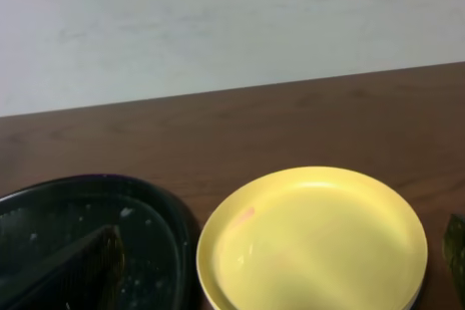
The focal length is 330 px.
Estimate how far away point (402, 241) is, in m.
0.268
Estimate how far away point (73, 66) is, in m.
0.613
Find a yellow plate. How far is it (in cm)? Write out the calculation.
Position in the image: (313, 239)
Opposite edges: (200, 238), (425, 238)
Apparent size = 425 - 200 = 225 px
Physical size ~ 18.5 cm
Depth = focal length * physical size / apparent size = 330 * 18.5 / 225 = 27.1 cm
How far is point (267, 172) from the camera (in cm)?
39.7
